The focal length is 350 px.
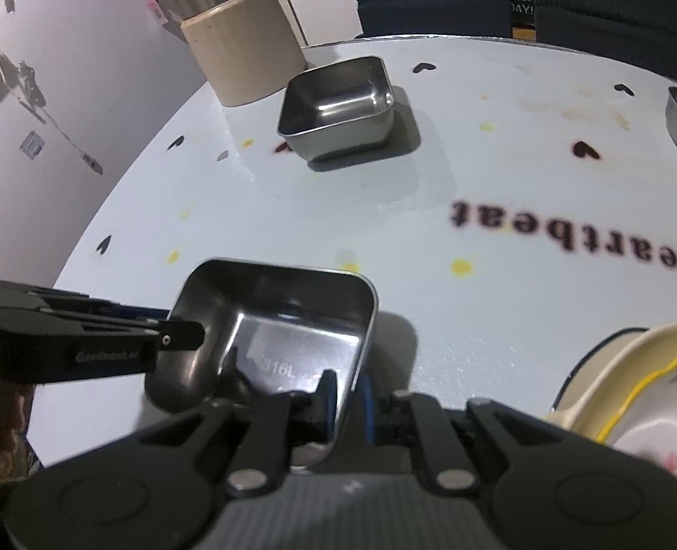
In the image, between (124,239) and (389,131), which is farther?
(124,239)

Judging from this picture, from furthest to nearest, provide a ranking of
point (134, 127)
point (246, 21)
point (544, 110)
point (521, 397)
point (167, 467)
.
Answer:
point (134, 127)
point (246, 21)
point (544, 110)
point (521, 397)
point (167, 467)

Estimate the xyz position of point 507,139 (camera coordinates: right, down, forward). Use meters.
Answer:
(0.154, -0.129, 0.282)

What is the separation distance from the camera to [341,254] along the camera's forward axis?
0.27m

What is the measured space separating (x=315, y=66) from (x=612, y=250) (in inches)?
18.77

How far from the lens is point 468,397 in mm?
185

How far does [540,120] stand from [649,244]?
0.17m

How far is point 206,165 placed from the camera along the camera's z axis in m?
0.41

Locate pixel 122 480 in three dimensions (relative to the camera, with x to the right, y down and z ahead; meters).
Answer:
(-0.041, 0.037, 0.047)

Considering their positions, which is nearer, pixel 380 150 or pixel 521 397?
pixel 521 397

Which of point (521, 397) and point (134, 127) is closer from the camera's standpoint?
point (521, 397)

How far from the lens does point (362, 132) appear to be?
290 mm

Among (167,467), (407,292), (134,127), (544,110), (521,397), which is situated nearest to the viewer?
(167,467)

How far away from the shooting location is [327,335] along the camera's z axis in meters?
0.21

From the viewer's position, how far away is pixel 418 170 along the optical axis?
0.952ft

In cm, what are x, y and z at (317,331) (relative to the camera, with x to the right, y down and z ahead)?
(-1.3, 3.4, 20.9)

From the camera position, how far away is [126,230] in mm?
405

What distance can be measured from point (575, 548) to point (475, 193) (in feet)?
0.87

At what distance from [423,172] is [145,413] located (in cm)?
31.7

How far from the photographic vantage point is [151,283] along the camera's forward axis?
0.33 metres

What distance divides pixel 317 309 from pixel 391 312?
54mm

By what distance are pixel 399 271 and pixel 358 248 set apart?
39 mm

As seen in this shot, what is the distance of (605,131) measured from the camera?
25.5 centimetres
